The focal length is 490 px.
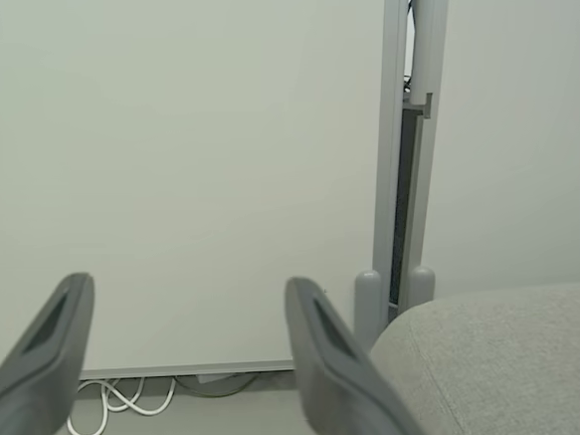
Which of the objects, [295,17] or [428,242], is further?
[428,242]

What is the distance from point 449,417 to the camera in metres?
0.36

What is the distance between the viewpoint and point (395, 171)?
0.75 meters

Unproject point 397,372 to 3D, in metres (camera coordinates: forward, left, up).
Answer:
(0.445, -0.093, -0.138)

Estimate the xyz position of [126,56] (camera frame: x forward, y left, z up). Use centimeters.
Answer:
(64.8, 22.0, 21.8)

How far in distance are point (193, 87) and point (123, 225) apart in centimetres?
23.0

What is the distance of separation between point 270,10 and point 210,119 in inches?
6.18

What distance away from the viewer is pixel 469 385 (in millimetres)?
378

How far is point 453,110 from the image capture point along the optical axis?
728 mm

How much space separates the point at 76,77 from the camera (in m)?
0.65

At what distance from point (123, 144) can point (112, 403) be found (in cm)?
47.8

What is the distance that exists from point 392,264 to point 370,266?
0.05 m

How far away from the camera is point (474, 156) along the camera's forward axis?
0.75 m

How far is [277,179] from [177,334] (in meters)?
0.31

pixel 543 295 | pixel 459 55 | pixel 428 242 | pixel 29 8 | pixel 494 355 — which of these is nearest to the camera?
pixel 494 355

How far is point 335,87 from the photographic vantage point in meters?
0.70

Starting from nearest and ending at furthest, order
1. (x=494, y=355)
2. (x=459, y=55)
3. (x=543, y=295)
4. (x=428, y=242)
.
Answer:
(x=494, y=355) < (x=543, y=295) < (x=459, y=55) < (x=428, y=242)

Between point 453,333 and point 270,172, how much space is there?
0.37 metres

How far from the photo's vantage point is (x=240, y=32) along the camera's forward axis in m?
0.66

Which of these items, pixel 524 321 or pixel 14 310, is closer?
pixel 524 321

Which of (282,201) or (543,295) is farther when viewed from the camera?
(282,201)

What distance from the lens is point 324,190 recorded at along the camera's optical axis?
2.445 ft

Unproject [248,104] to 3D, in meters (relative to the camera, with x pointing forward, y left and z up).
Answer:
(0.690, 0.060, 0.155)
